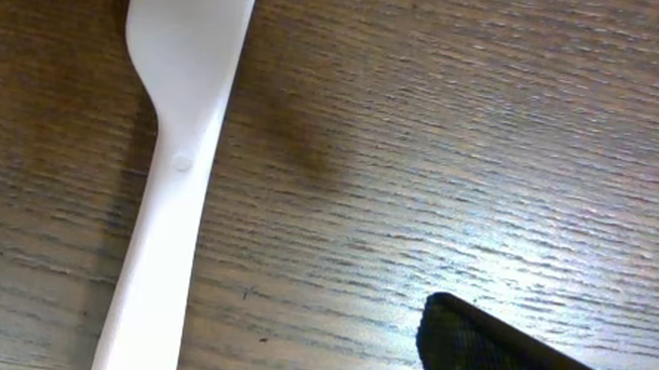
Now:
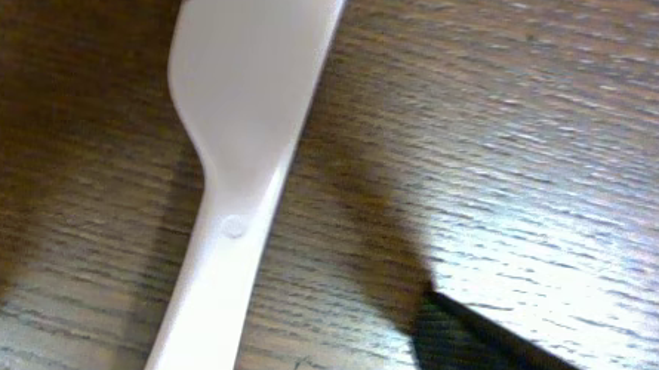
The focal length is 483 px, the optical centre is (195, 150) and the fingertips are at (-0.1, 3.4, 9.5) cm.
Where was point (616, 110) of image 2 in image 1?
[487, 65]
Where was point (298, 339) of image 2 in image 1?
[244, 270]
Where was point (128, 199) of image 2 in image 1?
[96, 145]
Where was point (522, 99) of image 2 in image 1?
[412, 57]
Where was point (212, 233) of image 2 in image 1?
[165, 176]
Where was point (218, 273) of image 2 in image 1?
[171, 212]
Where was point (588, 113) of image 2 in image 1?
[466, 68]
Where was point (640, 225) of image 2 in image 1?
[516, 163]
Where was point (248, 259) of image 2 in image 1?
[196, 197]
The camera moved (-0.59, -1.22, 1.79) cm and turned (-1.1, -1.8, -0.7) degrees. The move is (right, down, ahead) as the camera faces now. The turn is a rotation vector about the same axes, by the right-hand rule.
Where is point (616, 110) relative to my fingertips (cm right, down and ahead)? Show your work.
In image 1: (487, 65)
Lens distortion: small
Without the rotation = (487, 65) rotated by (1.1, 1.8, 0.7) degrees = (510, 57)
Shift in x = 510 - 616 = -106 px
Pixels from centre = 510 - 195 = 315 px
Depth = (focal length * move right - pixels from centre * move ahead) / shift = (483 * (-0.59) - 315 * 1.79) / (-106) = (-284.97 - 563.85) / (-106) = -848.82 / (-106) = 8.0 cm
Right of the camera = (x - centre x) * depth / focal length = (616 - 195) * 8.0 / 483 = 7.0 cm
Down from the camera = (y - centre y) * depth / focal length = (110 - 150) * 8.0 / 483 = -0.7 cm
From the fingertips = (right, down, depth) - fingertips = (7.0, -0.7, 8.0) - (-0.1, 3.4, 9.5) = (7.1, -4.1, -1.5) cm
Between the fingers? no
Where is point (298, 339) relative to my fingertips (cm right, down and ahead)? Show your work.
In image 1: (244, 270)
Lens distortion: small
Without the rotation = (244, 270) rotated by (1.1, 1.8, 0.7) degrees = (258, 261)
Shift in y = 261 - 339 = -78 px
Pixels from centre = 261 - 150 = 111 px
Depth = (focal length * move down - pixels from centre * move ahead) / shift = (483 * (-1.22) - 111 * 1.79) / (-78) = (-589.26 - 198.69) / (-78) = -787.95 / (-78) = 10.1 cm
Right of the camera = (x - centre x) * depth / focal length = (298 - 195) * 10.1 / 483 = 2.2 cm
Down from the camera = (y - centre y) * depth / focal length = (339 - 150) * 10.1 / 483 = 4.0 cm
From the fingertips = (right, down, depth) - fingertips = (2.2, 4.0, 10.1) - (-0.1, 3.4, 9.5) = (2.3, 0.6, 0.6) cm
Between the fingers? maybe
